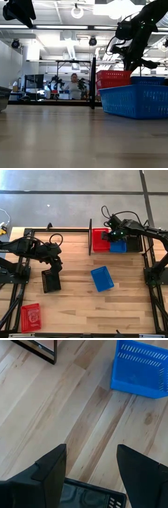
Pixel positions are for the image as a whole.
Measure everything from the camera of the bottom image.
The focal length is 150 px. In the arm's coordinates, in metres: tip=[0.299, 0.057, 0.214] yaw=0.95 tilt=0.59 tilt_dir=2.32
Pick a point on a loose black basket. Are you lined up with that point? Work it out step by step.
Loose black basket: pixel (89, 496)
Spot straight below the gripper: (71, 458)
Error right in the image ≈ 0.037 m
Error up in the image ≈ -0.078 m
Image right, in the arm's axes = (cos(yaw), sin(yaw)) = (cos(0.95), sin(0.95)) = (0.582, 0.813)
Image up, in the arm's axes = (-sin(yaw), cos(yaw)) = (-0.813, 0.582)
Move = error right · image right + error up · image up = 0.037 · (0.582, 0.813) + (-0.078) · (-0.813, 0.582) = (0.085, -0.015) m
Goal = tip + move = (0.299, 0.057) + (0.085, -0.015) = (0.384, 0.042) m
Length of the move = √(0.085² + (-0.015)²) = 0.086 m
Lined up (within 0.02 m)? 0.086 ≥ 0.02, so no
